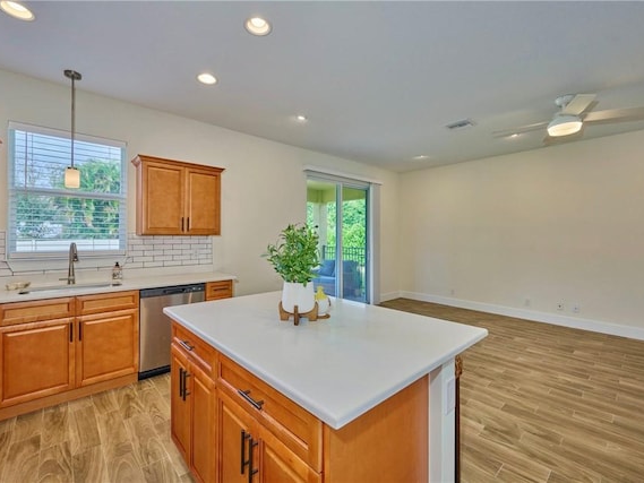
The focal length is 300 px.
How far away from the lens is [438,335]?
144 cm

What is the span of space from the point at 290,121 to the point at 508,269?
14.5 feet

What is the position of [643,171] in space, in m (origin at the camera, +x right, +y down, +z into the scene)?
(4.29, -0.94, 4.18)

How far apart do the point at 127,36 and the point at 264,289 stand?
3159 mm

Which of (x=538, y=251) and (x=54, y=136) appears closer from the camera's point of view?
(x=54, y=136)

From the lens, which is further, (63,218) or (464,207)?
(464,207)

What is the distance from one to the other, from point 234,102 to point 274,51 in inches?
40.7

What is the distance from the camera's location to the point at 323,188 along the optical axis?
18.0 ft

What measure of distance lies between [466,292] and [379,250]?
1.80 meters

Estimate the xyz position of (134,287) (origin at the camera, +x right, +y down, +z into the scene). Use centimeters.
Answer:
(-172, 43, 271)

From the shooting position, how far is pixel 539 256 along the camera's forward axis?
502 centimetres

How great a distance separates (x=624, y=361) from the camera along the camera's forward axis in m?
3.46

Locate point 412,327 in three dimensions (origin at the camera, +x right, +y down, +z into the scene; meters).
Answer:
(0.46, 0.44, 1.56)

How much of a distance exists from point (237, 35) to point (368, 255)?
466 cm

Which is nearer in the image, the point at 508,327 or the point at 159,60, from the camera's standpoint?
the point at 159,60

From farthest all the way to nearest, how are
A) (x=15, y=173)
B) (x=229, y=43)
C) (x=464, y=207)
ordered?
(x=464, y=207), (x=15, y=173), (x=229, y=43)

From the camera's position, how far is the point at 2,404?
217cm

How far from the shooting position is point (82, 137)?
2905 millimetres

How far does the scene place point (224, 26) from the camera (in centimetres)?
203

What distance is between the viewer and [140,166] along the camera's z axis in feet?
9.94

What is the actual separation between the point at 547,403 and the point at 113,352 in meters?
3.77

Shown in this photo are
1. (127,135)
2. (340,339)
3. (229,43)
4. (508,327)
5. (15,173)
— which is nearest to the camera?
(340,339)

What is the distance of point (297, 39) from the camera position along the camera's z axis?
85.0 inches
